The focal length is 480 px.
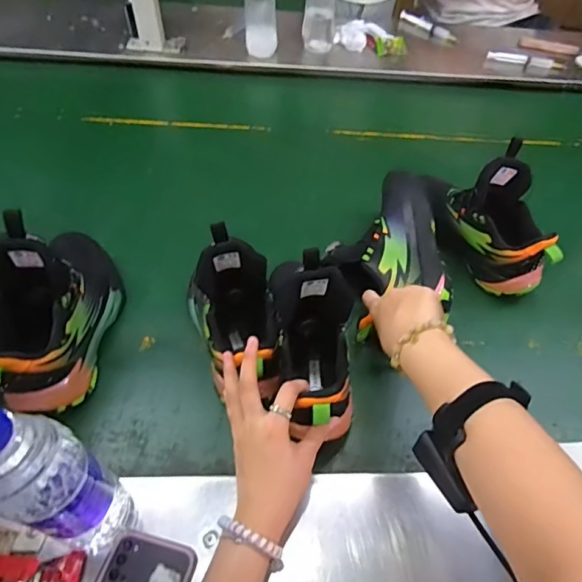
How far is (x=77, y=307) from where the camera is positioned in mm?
541

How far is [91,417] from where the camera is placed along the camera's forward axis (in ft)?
1.786

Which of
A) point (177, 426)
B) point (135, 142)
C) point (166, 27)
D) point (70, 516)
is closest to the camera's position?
point (70, 516)

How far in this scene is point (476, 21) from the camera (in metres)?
1.217

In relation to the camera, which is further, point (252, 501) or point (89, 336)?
point (89, 336)

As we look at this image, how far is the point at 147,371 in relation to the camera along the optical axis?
0.577m

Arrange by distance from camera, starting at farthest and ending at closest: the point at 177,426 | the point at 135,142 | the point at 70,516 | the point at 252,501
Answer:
the point at 135,142, the point at 177,426, the point at 252,501, the point at 70,516

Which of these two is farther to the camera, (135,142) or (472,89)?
(472,89)

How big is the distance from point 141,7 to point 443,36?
626 millimetres

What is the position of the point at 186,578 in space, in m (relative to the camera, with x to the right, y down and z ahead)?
(-0.089, 0.251, 0.416)

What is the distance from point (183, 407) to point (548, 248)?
0.473m

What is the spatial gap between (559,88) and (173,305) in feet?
2.996

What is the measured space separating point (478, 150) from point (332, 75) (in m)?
0.359

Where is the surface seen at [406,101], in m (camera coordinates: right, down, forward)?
(0.263, -0.423, 1.066)

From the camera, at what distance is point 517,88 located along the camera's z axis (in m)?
1.016

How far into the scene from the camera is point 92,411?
1.798 ft

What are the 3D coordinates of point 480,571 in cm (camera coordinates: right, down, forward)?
(17.4, 25.6, 41.7)

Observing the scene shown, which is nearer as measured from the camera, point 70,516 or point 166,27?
point 70,516

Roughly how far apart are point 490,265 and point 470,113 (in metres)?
0.598

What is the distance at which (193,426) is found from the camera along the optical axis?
53.5cm

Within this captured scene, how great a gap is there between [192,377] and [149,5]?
0.714 m

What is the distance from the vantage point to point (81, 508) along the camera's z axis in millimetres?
364

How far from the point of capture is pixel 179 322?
2.037 feet
